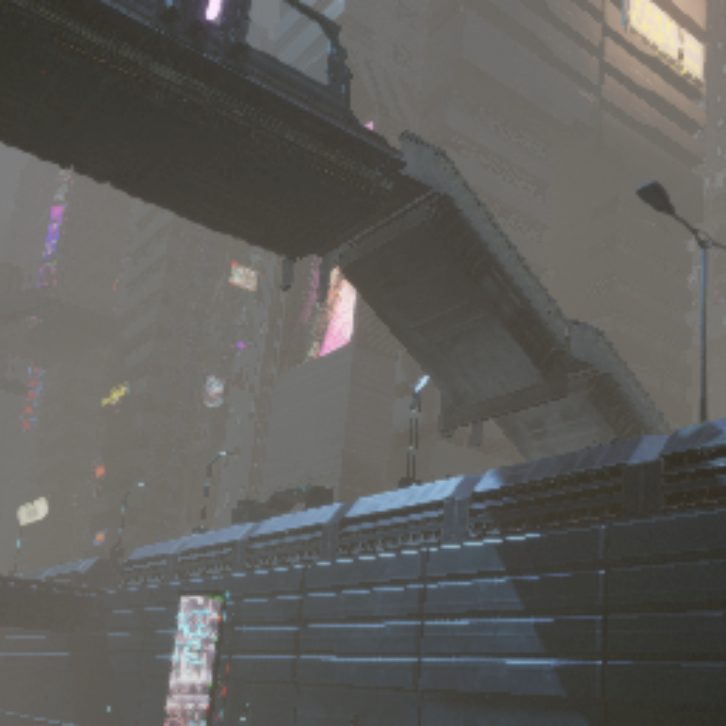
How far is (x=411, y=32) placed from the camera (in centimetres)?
6010

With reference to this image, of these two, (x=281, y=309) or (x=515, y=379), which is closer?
(x=515, y=379)

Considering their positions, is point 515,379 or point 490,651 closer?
point 490,651

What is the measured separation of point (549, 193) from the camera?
69924mm

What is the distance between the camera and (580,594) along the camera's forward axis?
18.3m

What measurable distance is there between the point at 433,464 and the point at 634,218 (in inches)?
1153

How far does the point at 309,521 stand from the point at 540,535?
1137 centimetres

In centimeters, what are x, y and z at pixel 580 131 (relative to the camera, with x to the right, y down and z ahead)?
(1496, -1518, 6284)

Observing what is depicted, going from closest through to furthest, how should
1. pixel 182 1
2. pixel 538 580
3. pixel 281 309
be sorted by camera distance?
pixel 538 580 → pixel 182 1 → pixel 281 309

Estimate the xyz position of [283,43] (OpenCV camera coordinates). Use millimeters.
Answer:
(-4870, -20508, 64068)

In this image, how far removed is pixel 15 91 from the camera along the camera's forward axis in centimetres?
2119

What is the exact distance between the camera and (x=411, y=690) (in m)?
22.0

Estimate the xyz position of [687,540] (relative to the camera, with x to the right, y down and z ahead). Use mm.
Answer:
(6239, 3441, 16517)

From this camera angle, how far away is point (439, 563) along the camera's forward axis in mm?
22401

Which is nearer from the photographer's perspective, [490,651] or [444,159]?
[490,651]

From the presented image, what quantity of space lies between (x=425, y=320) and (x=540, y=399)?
4.20 meters

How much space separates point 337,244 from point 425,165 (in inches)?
173

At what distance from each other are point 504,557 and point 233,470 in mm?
44549

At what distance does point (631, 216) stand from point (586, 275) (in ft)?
18.2

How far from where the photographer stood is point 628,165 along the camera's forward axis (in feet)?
213

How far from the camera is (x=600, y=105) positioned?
6572 centimetres

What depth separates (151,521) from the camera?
69289 millimetres

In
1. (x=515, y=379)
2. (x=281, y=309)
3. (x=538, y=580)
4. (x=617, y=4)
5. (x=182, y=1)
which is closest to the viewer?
(x=538, y=580)
